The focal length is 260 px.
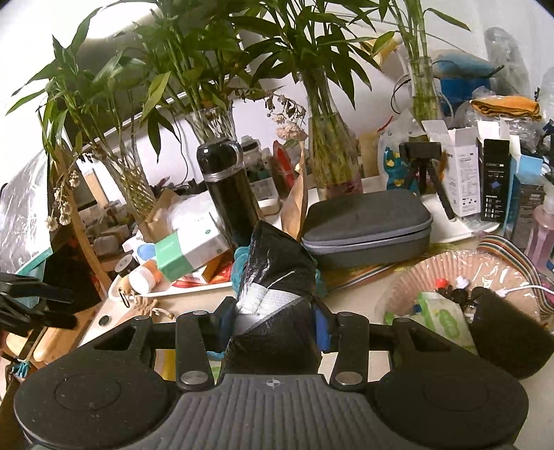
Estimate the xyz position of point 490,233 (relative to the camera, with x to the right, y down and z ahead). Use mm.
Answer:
(380, 9, 354)

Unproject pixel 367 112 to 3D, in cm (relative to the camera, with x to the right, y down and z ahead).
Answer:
(34.6, -43.6, 90.6)

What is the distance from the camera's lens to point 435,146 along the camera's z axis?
1.261ft

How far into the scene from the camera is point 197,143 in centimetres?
106.8

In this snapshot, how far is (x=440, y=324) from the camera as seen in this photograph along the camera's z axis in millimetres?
230

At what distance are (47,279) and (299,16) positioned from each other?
884mm

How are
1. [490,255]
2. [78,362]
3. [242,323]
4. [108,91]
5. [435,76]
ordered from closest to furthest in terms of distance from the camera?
[78,362]
[242,323]
[490,255]
[108,91]
[435,76]

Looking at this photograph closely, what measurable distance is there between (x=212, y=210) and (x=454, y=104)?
0.872 meters

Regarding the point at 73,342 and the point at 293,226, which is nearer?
the point at 293,226

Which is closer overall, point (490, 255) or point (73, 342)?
point (490, 255)

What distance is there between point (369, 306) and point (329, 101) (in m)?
0.389

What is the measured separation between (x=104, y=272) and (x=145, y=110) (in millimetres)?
666

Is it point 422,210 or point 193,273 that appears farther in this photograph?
point 193,273

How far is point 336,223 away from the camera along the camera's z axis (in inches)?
15.35

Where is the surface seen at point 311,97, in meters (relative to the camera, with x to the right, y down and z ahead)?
(0.069, -0.257, 0.484)

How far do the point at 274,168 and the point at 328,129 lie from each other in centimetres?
37.0

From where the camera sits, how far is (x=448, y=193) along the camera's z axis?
42.6 cm

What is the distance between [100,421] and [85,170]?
1.540 meters

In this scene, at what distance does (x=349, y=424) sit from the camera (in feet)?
0.132

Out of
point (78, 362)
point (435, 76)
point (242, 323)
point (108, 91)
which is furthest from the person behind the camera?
point (435, 76)

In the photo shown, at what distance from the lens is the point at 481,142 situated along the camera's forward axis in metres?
0.324

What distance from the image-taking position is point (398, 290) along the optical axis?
0.317 meters

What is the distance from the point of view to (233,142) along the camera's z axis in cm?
36.6
